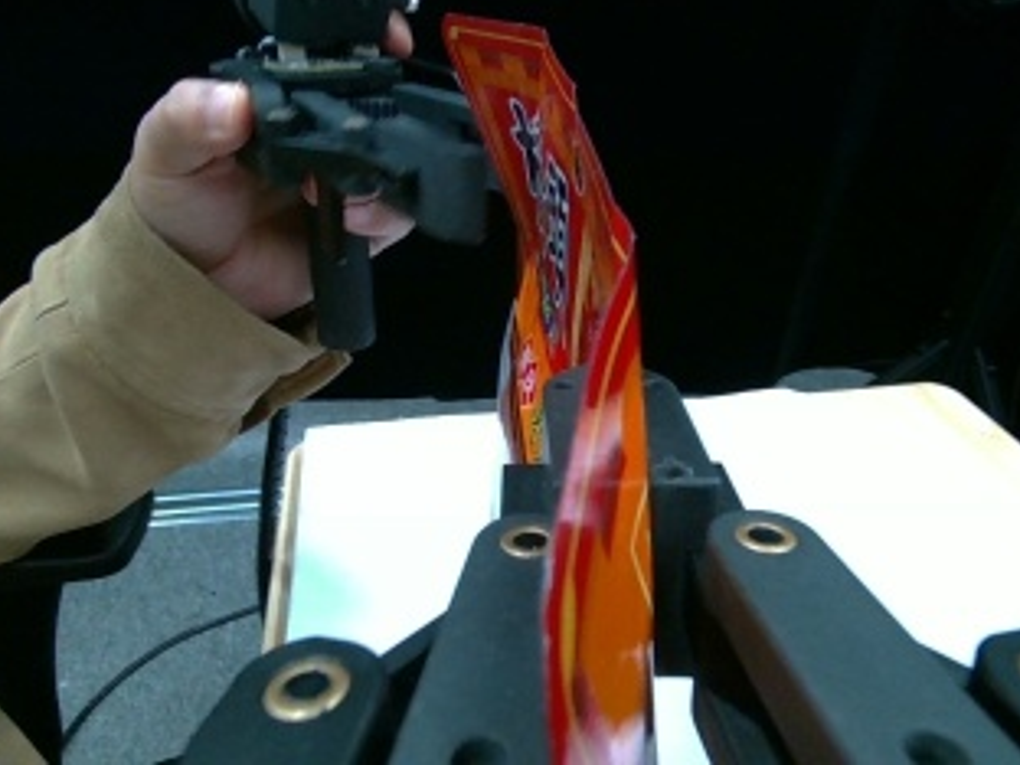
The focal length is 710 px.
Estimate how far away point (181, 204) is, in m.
0.257
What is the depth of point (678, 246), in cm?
128.6
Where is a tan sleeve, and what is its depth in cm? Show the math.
Position in the image: (31, 410)
Opposite edges: (4, 306), (116, 509)
Span in the image = √((116 - 4)² + (509 - 306)²) = 232 px
Physical span ≈ 10.9 cm
Distance = focal length · physical span / span in the image = 710 · 10.9 / 232 = 33.4 cm
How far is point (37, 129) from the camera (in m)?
0.931
